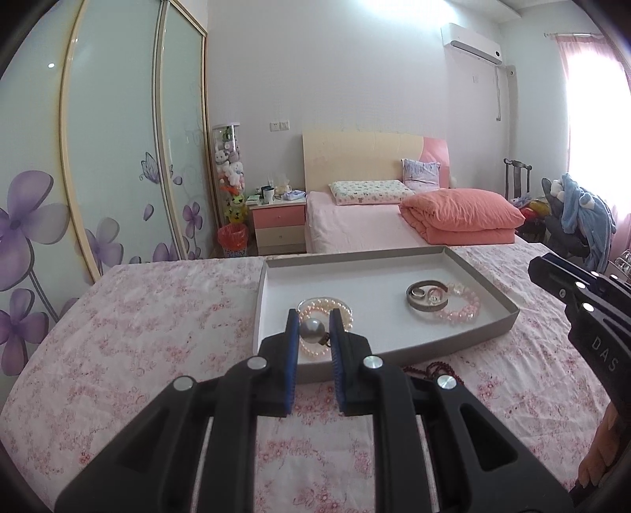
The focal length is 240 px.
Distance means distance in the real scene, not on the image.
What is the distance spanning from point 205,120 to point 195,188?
0.693 m

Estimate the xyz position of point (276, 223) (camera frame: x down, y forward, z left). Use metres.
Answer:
(-0.281, 1.973, 0.316)

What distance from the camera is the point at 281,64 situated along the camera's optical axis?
1657 millimetres

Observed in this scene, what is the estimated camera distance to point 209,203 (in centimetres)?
204.0

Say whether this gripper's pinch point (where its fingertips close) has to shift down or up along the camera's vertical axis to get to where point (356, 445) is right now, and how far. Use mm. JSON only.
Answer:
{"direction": "down", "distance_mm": 118}

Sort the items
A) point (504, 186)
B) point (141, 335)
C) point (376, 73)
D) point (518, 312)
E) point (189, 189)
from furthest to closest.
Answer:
1. point (504, 186)
2. point (376, 73)
3. point (189, 189)
4. point (141, 335)
5. point (518, 312)

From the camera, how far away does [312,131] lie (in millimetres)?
1939

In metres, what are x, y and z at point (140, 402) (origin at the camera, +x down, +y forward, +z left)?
(0.152, 0.169, 0.182)

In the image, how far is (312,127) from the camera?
6.443 ft

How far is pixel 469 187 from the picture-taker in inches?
90.45

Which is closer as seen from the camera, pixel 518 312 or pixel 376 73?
pixel 518 312

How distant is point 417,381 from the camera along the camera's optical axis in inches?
2.65

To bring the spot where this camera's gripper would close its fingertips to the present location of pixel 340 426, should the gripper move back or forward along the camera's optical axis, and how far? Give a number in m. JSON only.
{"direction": "forward", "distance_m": 0.039}

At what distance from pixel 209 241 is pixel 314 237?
111.0 cm

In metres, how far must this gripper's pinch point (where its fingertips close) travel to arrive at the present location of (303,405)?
0.117

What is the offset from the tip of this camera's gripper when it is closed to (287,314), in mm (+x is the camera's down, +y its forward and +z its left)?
(38, 174, 35)

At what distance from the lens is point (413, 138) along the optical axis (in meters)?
1.991

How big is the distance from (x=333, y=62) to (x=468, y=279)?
225.7 cm

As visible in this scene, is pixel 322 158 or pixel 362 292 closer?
pixel 362 292

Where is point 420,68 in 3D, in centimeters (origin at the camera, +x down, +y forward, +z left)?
(-189.6, 169.5, -106.5)

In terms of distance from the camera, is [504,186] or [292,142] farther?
[504,186]

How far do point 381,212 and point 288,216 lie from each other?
0.759 m

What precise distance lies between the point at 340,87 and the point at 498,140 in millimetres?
2001

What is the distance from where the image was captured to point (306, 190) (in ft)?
6.963

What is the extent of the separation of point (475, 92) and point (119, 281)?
3.235m

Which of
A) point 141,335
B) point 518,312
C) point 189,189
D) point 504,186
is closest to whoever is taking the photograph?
point 518,312

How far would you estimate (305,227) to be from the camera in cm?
191.9
